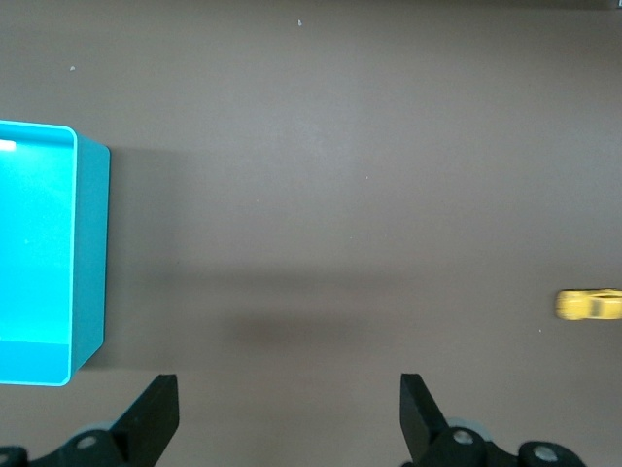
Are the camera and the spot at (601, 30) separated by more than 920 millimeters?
No.
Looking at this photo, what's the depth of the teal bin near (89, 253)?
496 millimeters.
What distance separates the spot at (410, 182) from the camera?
566 millimeters.
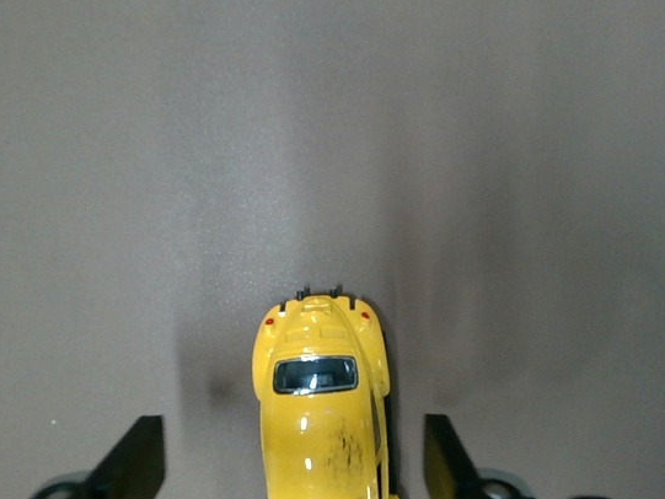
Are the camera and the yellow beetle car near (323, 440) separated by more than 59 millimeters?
Yes.
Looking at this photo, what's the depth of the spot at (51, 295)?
182 millimeters.
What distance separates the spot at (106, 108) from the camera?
177 millimeters.
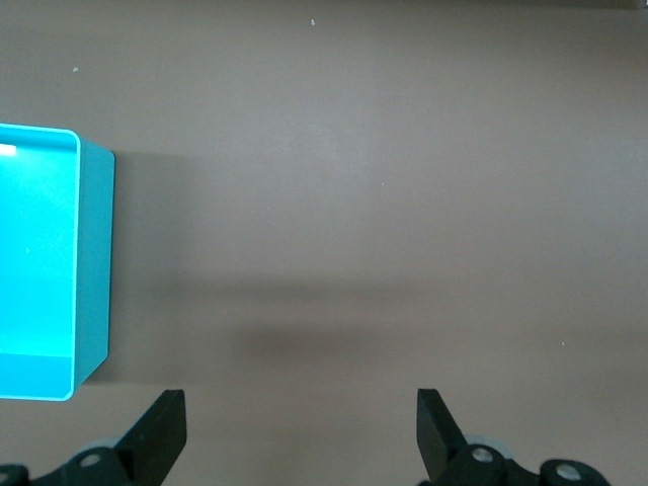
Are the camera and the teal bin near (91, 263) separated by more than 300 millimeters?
Yes.
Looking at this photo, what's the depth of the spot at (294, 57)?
535 millimeters.
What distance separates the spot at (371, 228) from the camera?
567 millimeters.
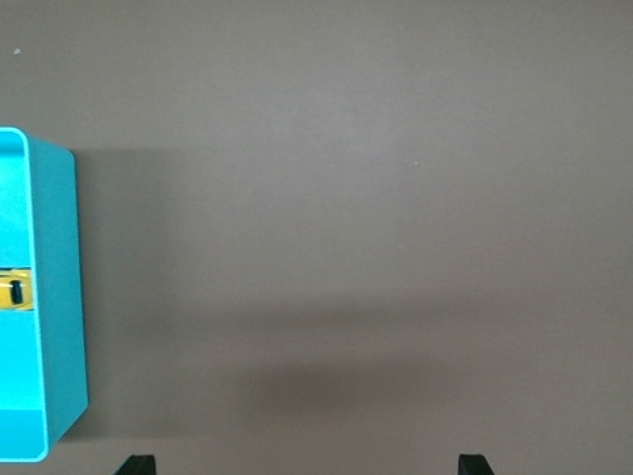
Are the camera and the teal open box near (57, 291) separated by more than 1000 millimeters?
No.
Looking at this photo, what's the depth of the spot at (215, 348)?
586 millimeters.
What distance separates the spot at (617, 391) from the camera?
569 millimeters.
